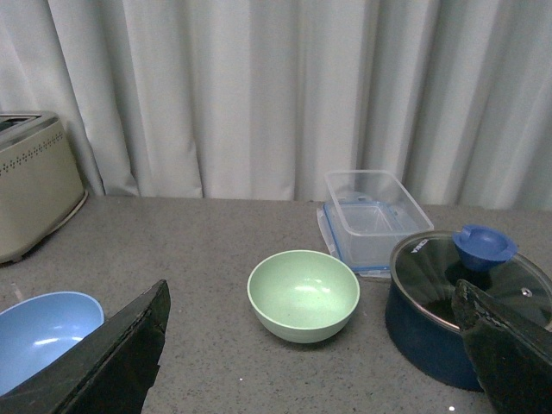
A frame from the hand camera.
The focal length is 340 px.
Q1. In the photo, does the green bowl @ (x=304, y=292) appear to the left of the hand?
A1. nope

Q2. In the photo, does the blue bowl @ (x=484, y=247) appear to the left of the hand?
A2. nope

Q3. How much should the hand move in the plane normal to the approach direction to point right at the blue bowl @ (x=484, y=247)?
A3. 20.1 cm to the right, 13.4 cm down

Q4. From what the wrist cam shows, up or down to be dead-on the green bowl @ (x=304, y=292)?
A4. down

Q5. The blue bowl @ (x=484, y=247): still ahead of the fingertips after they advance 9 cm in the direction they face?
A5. yep

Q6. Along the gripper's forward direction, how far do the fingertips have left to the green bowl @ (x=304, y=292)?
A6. around 26.8 cm

